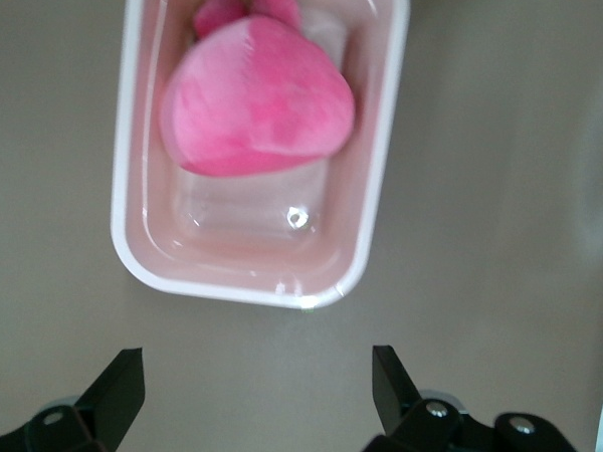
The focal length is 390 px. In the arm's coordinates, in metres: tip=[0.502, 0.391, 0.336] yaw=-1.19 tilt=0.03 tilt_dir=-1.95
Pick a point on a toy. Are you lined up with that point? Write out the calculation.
Toy: pixel (257, 100)
Spot straight below the gripper: (266, 225)
Gap right in the image: about -0.003 m
Gap up in the image: about 0.132 m
Image right, in the arm's axes = (cos(yaw), sin(yaw)) = (cos(-1.19), sin(-1.19)) = (0.372, -0.928)
Image up, in the arm's axes = (-sin(yaw), cos(yaw)) = (0.928, 0.372)
Move = gap right * image right + gap up * image up = -0.003 * (0.372, -0.928) + 0.132 * (0.928, 0.372) = (0.121, 0.052) m
Target = tip + move = (0.502, 0.391) + (0.121, 0.052) = (0.623, 0.443) m
Distance to move = sqrt(0.121^2 + 0.052^2) = 0.132 m
Lined up (within 0.02 m)? 0.132 >= 0.02, so no
